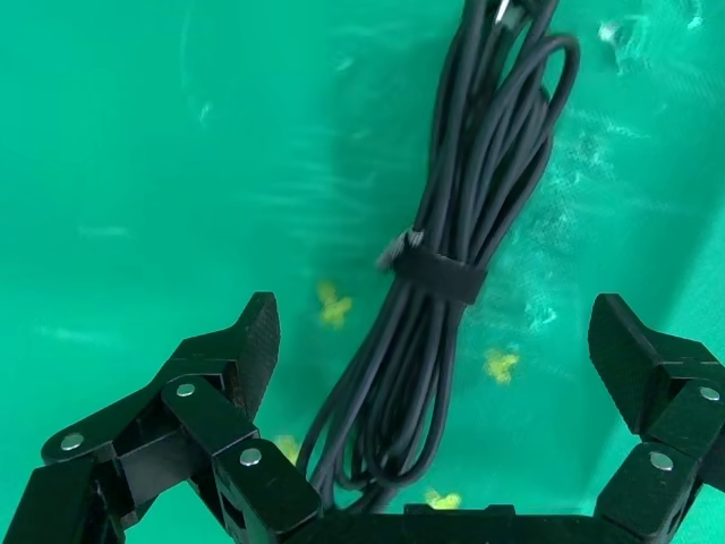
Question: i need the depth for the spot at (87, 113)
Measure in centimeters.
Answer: 18.4 centimeters

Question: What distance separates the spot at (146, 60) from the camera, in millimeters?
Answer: 178 millimeters

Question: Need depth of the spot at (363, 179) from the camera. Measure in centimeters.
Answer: 17.6 centimeters

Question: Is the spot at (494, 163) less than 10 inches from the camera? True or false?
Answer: true

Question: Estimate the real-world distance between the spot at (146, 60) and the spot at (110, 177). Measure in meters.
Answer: 0.044 meters

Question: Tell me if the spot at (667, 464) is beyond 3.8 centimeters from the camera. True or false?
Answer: true

